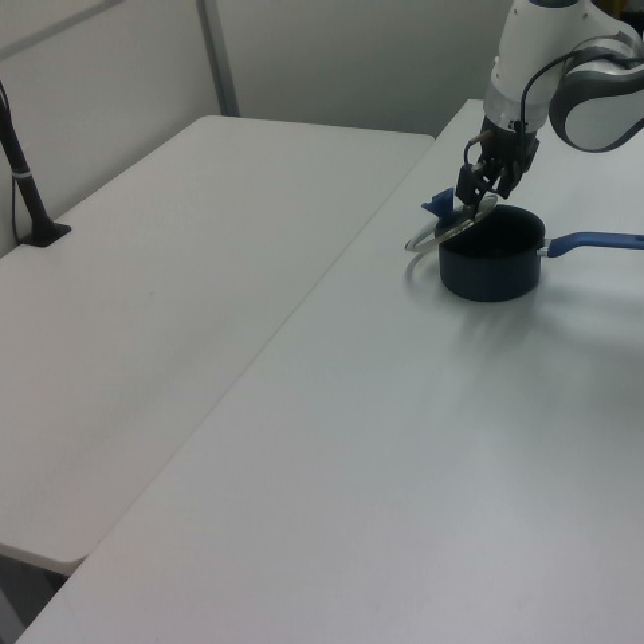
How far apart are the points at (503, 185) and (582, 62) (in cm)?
30.9
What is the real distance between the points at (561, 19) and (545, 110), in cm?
13.4
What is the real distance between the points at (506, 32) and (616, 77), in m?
0.157
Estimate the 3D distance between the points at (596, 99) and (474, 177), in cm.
24.4
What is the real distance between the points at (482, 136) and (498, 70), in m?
0.107
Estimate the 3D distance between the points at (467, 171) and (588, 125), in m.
0.231
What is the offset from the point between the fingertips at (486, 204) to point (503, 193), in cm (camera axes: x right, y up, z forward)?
2.7, 1.8, 1.1
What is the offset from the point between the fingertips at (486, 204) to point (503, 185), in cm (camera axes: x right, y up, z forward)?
2.6, 2.9, 0.2
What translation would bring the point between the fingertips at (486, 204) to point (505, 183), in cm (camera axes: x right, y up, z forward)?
2.8, 3.2, -0.3
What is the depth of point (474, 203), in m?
1.184
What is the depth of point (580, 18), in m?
0.950
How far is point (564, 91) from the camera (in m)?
0.930
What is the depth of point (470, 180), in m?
1.124
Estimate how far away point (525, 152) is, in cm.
111.1
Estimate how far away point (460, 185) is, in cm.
114.7
